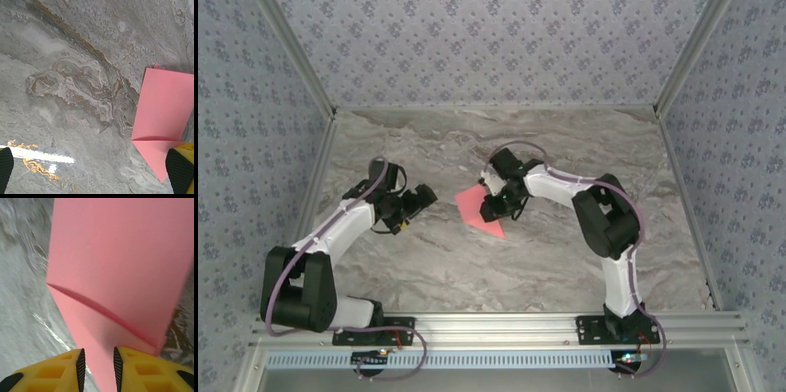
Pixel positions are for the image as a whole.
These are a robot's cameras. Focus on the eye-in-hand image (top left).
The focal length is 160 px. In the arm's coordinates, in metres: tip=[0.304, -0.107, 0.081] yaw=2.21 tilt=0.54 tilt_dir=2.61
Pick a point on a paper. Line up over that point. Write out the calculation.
Paper: at (165, 105)
Spot straight below the gripper: (54, 118)
Error right in the picture ≈ 0.162 m
Error up in the picture ≈ -0.010 m, after correcting for the viewing angle (in raw pixels, the point is above the landing spot)
Picture right, in the arm's axes = (cos(yaw), sin(yaw)) = (cos(2.21), sin(2.21)) = (-0.597, 0.803)
Picture up, in the arm's axes = (-sin(yaw), cos(yaw)) = (-0.803, -0.597)
Move = error right · picture right + error up · picture up = 0.162 · (-0.597, 0.803) + (-0.010) · (-0.803, -0.597) = (-0.089, 0.136) m
Goal = tip + move = (0.304, -0.107) + (-0.089, 0.136) = (0.215, 0.029) m
Length of the move = √((-0.089)² + 0.136²) = 0.163 m
Already lined up (within 0.02 m)? 0.163 ≥ 0.02, so no
